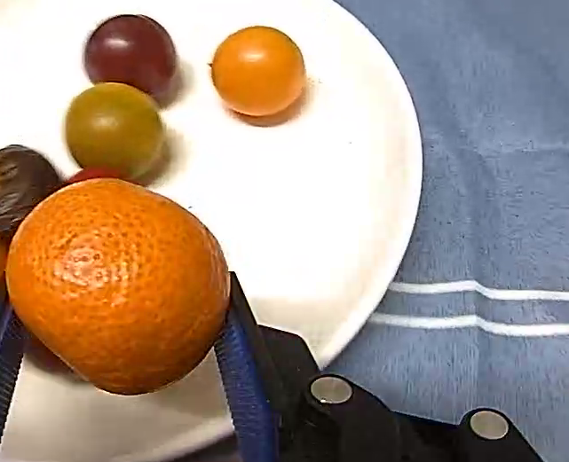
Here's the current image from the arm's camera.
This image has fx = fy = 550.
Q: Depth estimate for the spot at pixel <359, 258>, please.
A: It's roughly 6.7 in from the lens.
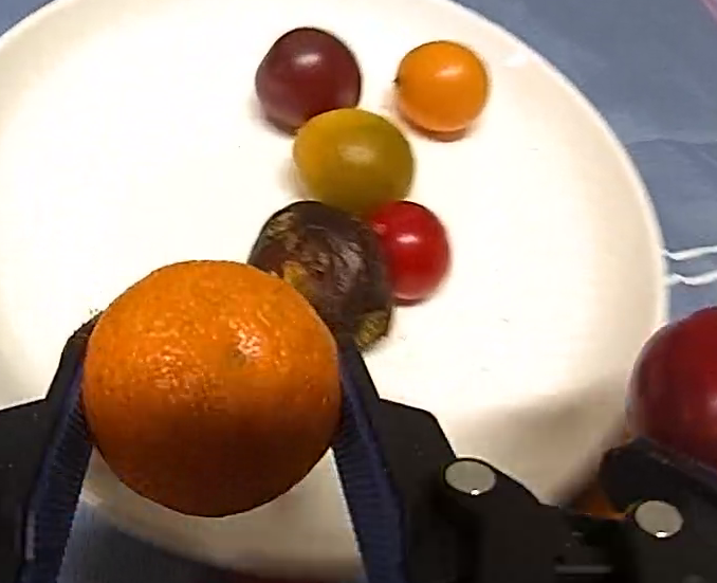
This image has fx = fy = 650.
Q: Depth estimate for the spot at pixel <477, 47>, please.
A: It's roughly 10.7 in from the lens.
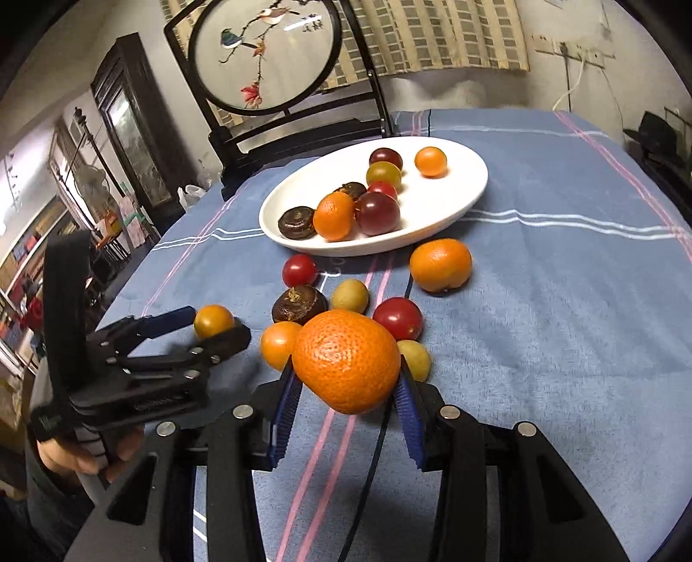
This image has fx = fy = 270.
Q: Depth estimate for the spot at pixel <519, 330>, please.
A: It's roughly 5.6 in from the lens.
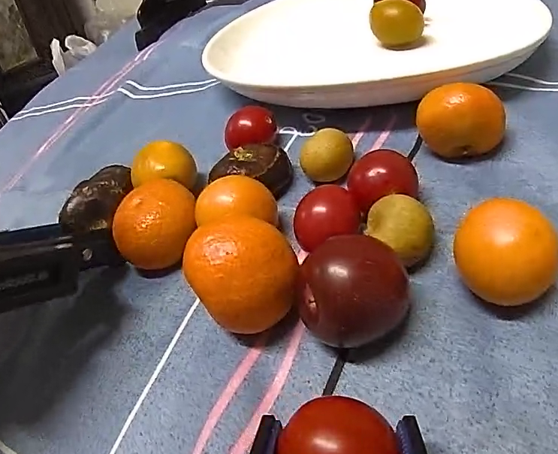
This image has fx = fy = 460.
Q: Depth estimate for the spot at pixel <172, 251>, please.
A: It's roughly 8.2 in from the lens.
